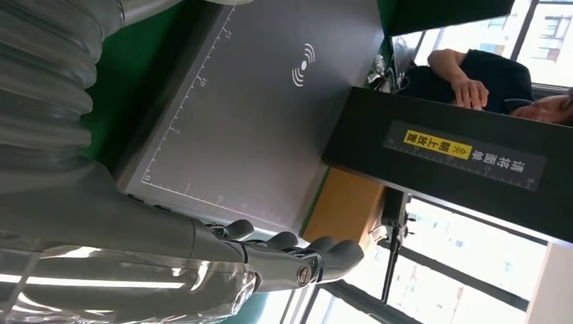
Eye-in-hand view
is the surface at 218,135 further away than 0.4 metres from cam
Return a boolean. False
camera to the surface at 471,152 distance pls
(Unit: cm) 40.3
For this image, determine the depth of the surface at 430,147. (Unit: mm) 430
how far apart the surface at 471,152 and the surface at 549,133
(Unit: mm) 88
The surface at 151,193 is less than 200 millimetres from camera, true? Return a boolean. False
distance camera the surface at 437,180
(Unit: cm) 41.4
